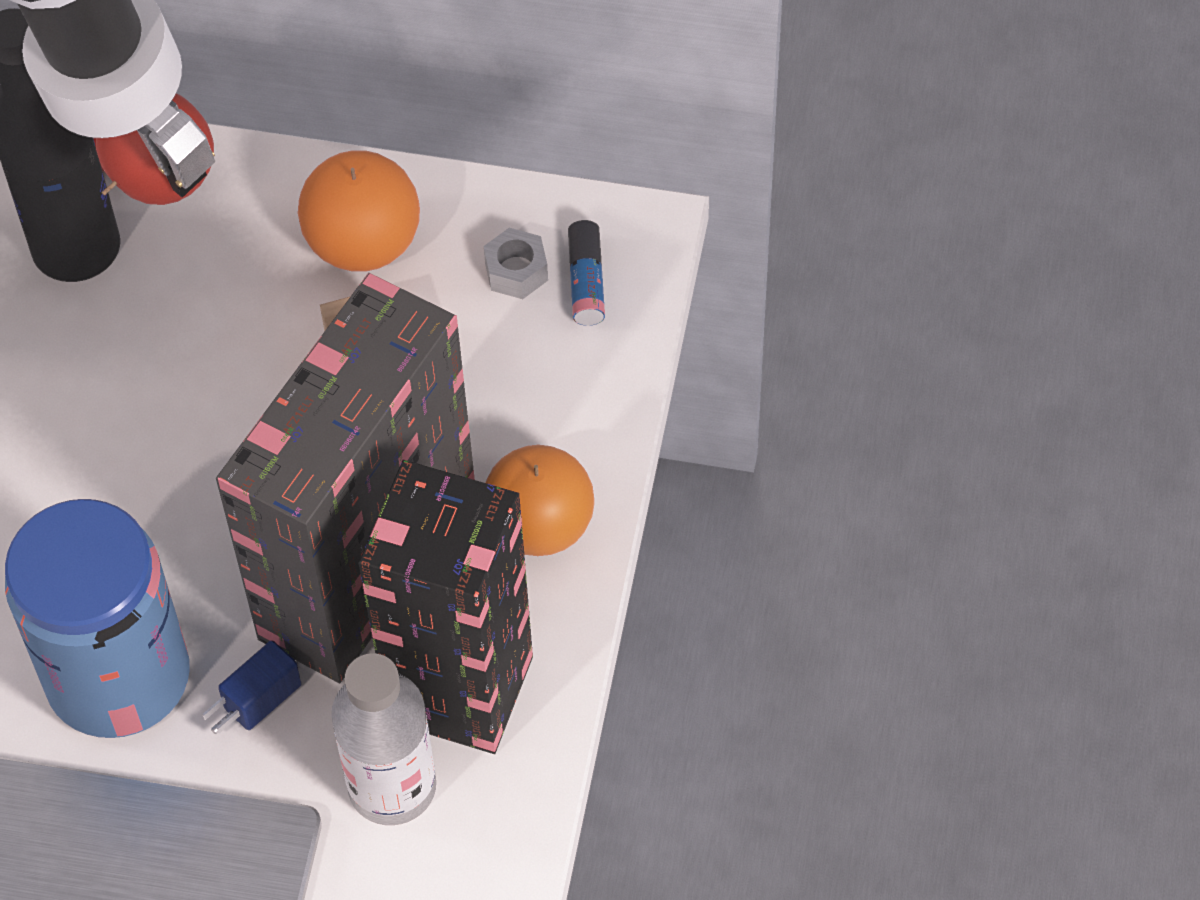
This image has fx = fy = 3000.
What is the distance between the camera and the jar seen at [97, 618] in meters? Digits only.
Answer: 1.69
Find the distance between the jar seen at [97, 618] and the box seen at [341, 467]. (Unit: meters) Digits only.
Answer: 0.16
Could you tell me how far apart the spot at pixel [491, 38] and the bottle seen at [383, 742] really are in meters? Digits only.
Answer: 0.81
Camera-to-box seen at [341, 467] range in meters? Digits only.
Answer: 1.67
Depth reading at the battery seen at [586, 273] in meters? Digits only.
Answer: 1.95
